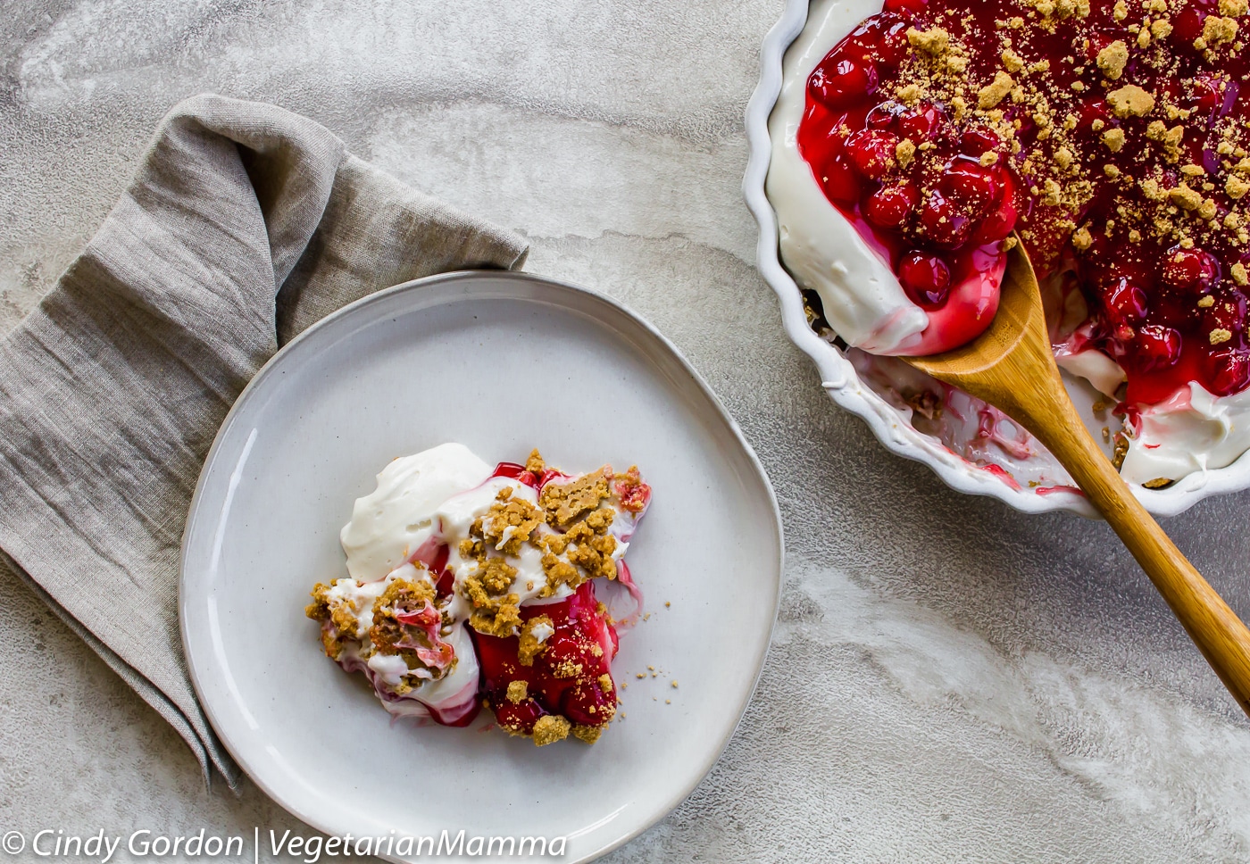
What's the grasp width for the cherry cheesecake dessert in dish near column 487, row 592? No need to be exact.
12 cm.

